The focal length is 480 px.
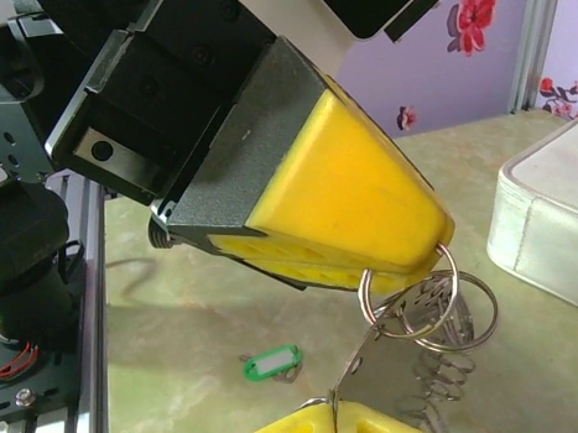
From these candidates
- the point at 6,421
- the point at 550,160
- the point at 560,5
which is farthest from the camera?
the point at 560,5

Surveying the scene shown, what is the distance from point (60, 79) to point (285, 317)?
0.280m

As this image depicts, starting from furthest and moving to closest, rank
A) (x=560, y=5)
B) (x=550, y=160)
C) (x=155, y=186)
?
(x=560, y=5)
(x=550, y=160)
(x=155, y=186)

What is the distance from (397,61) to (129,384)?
2.045 ft

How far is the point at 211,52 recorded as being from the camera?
140 millimetres

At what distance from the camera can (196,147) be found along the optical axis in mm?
148

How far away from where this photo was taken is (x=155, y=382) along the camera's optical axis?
392 mm

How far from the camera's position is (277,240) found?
0.351 ft

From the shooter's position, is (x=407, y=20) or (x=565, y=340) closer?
(x=407, y=20)

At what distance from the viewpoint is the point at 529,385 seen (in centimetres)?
35.2

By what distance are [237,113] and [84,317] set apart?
0.399 metres

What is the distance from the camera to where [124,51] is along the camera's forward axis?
0.133 metres

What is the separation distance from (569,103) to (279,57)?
81.2 cm

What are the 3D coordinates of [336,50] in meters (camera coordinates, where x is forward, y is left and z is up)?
(0.177, -0.017, 0.060)

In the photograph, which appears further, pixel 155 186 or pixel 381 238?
pixel 155 186

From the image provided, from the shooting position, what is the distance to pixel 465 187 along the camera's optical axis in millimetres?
603

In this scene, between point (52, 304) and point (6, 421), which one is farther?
point (52, 304)

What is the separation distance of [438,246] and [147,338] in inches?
15.10

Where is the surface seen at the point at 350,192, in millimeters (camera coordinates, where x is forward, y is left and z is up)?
(102, -13, 5)

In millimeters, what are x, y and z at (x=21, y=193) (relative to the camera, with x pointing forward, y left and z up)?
(381, 202, 17)

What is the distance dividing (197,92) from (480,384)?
323 millimetres

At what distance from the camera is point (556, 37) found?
77.9cm

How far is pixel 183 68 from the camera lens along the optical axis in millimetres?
140
